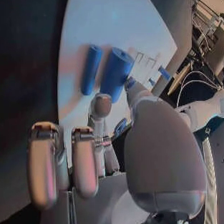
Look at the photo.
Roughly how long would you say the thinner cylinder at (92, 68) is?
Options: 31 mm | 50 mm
50 mm
